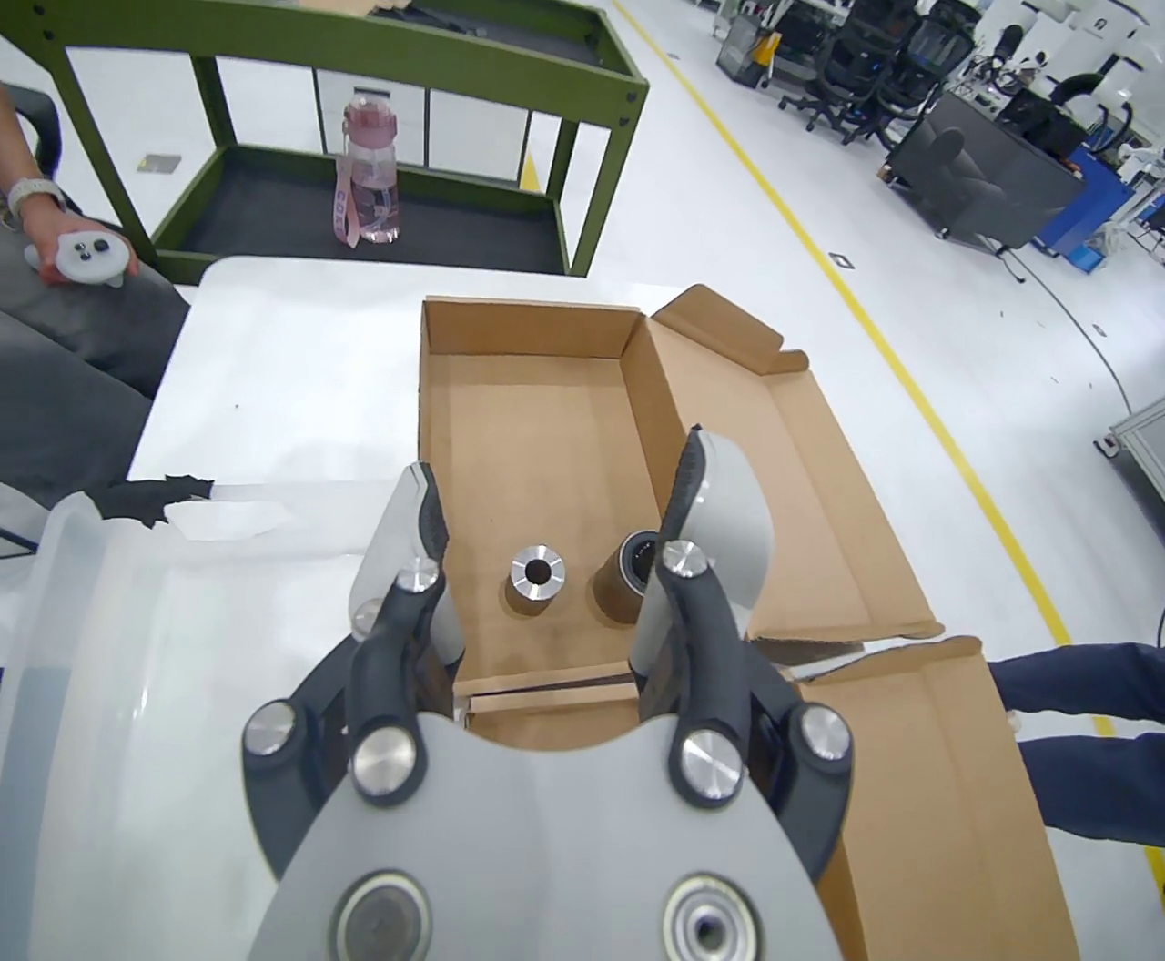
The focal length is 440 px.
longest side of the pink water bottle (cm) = 22.2
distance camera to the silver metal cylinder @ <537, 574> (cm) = 30.8
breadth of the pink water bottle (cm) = 9.3
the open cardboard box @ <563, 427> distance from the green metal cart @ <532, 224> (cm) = 65.1
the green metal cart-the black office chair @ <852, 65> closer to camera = green metal cart
